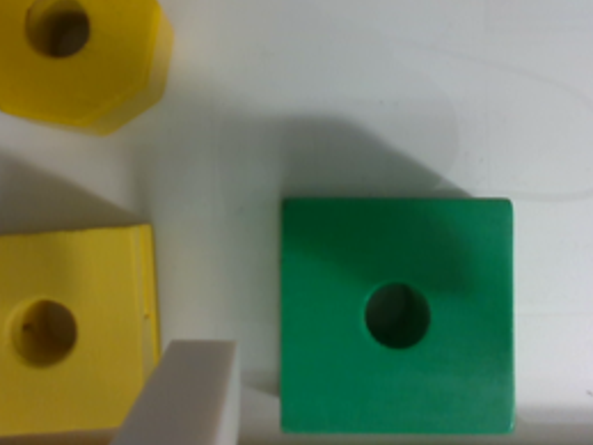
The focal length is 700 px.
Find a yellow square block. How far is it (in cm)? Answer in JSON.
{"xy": [51, 342], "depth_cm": 19.7}
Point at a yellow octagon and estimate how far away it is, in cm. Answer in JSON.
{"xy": [65, 40], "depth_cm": 20.6}
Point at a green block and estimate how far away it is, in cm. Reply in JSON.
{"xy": [440, 306], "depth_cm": 3.9}
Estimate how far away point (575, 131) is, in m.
0.213
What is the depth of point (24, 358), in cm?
18.0
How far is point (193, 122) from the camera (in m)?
0.211
